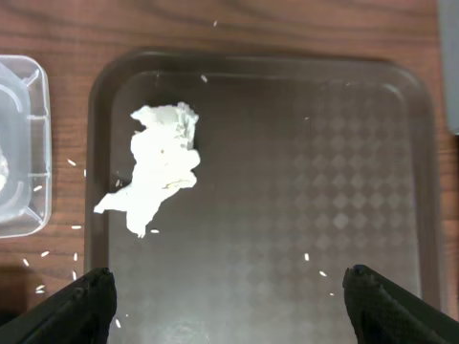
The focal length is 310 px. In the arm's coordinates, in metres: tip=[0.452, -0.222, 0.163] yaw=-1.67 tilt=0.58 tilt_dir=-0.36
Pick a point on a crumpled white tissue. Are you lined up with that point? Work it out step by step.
Crumpled white tissue: at (163, 163)
Where the gripper would land: (193, 233)
Error right in the image ≈ -0.024 m
Error up in the image ≈ 0.053 m
Image right, in the arm's axes = (cos(yaw), sin(yaw)) = (cos(-1.67), sin(-1.67)) = (-0.099, -0.995)
Image up, in the arm's axes = (-sin(yaw), cos(yaw)) = (0.995, -0.099)
Move = error right × image right + error up × image up = -0.024 × (-0.099, -0.995) + 0.053 × (0.995, -0.099) = (0.055, 0.019) m
New position = tip + move = (0.452, -0.222) + (0.055, 0.019) = (0.507, -0.203) m
Length of the move = √(0.055² + 0.019²) = 0.058 m
Lined up (within 0.02 m)? 0.058 ≥ 0.02, so no
